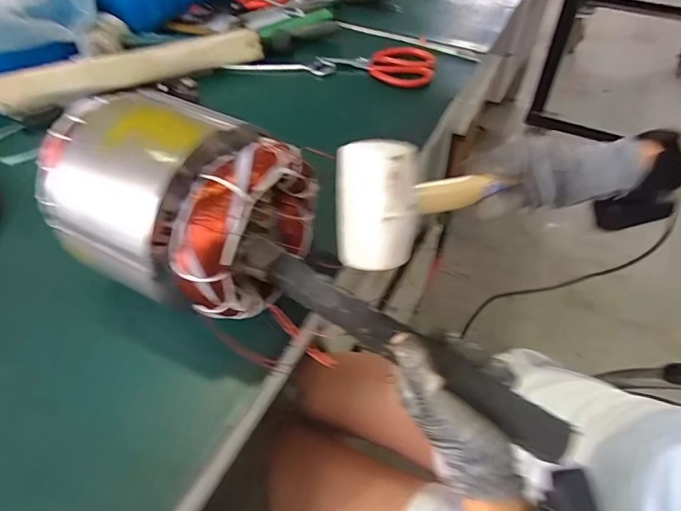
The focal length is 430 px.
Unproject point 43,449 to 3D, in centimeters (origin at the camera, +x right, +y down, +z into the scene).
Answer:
(-25.2, 16.6, 37.5)

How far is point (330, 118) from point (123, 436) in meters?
0.445

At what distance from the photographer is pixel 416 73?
58.7cm

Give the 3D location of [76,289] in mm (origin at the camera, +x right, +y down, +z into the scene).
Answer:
(-256, 33, 430)

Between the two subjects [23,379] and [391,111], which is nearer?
[23,379]

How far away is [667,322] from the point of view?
3.609ft

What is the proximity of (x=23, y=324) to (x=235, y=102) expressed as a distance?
0.365 m

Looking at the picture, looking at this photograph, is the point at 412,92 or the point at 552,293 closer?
the point at 412,92

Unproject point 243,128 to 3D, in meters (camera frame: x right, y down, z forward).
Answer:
(-0.072, -0.095, 0.328)

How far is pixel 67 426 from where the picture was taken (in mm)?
389

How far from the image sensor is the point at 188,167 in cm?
29.1

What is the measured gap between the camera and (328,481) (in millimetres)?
519

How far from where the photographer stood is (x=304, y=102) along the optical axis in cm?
59.6

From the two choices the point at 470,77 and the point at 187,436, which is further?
the point at 470,77

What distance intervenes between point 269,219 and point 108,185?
122 millimetres

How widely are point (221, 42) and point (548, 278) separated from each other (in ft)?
3.398

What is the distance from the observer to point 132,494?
386 millimetres

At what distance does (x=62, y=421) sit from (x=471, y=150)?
1522mm

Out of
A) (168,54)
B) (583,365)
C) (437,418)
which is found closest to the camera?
(437,418)

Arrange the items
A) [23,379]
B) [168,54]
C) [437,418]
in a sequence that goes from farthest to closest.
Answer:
[168,54]
[23,379]
[437,418]

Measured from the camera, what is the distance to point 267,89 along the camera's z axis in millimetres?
602

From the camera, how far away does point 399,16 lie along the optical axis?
72.3 cm

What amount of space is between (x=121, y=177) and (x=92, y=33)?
0.419 meters
